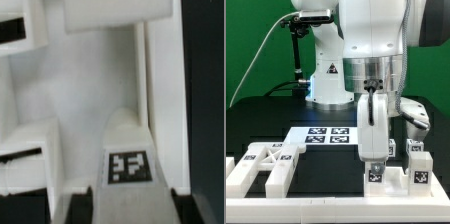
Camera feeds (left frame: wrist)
Tell me the distance from the viewpoint to the long white bar at pixel (162, 100).
about 4.5 inches
Where along the depth axis is the pale panel at pixel (105, 77), counting from the camera?
about 5.5 inches
Now determine: the point at (199, 70) or the point at (134, 178), which is farther from the camera?
the point at (199, 70)
Report the depth value at the point at (145, 93).
about 4.5 inches
What depth would a depth sensor at the camera report for the point at (43, 61)?
about 5.5 inches
